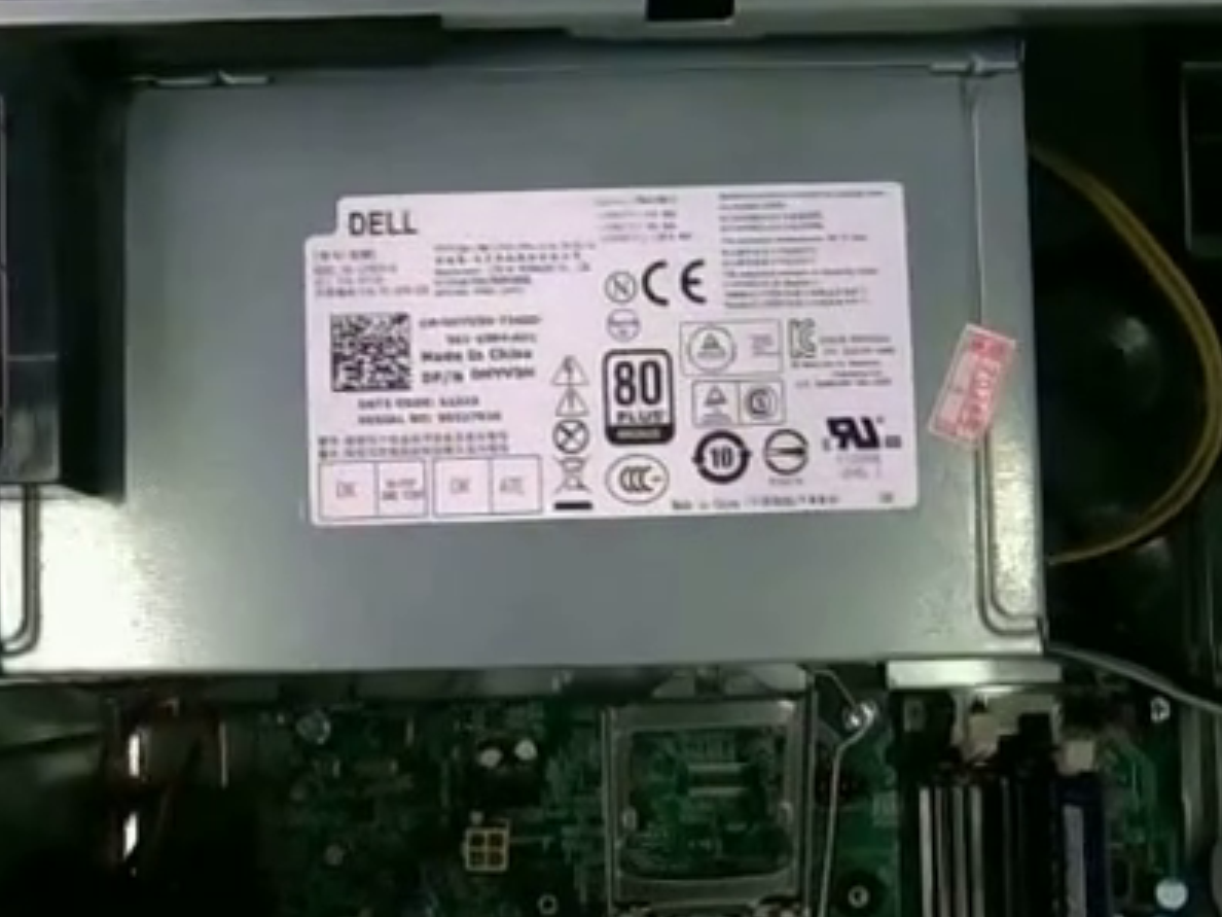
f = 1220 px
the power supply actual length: 11.6 centimeters
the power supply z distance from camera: 15.7 centimeters
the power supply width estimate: 7.9 centimeters
